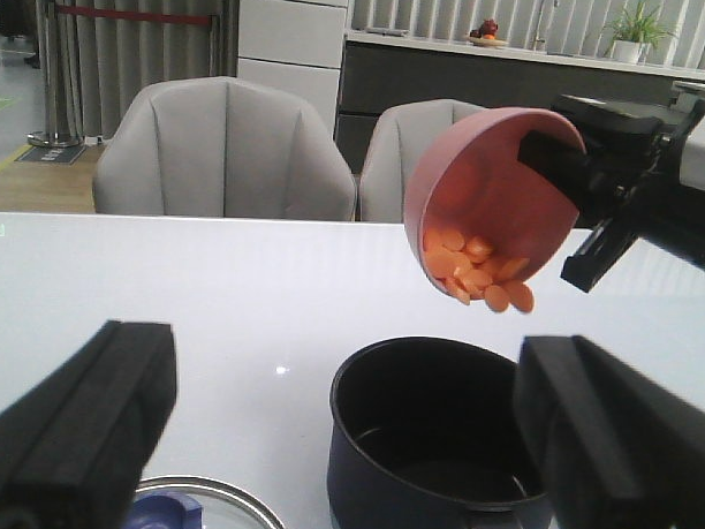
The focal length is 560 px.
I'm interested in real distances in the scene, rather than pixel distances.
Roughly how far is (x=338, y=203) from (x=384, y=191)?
4.23 inches

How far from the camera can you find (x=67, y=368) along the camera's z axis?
0.296ft

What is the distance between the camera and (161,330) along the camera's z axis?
10.2 centimetres

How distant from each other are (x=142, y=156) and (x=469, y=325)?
683 millimetres

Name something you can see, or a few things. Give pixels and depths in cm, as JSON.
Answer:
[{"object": "lid", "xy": [199, 508], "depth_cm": 33.2}, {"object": "ham", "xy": [476, 266], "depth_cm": 39.0}, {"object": "pot", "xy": [430, 439], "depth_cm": 47.4}]

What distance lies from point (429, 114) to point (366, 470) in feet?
3.33

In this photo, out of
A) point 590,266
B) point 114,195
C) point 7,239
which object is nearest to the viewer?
point 590,266

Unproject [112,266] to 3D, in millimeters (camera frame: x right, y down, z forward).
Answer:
(-297, 2, 706)

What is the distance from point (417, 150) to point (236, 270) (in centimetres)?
61.9

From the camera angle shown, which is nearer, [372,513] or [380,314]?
[372,513]

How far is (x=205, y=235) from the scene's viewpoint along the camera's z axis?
0.83 metres

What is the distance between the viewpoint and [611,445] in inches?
3.31

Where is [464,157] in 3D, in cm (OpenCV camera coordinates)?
(7.7, -7.3, 38.2)

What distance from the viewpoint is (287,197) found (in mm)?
1146

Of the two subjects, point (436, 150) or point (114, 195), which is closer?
point (436, 150)

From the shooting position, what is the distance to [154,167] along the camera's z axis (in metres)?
1.05

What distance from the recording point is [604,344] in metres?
0.67

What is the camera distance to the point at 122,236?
0.79 meters
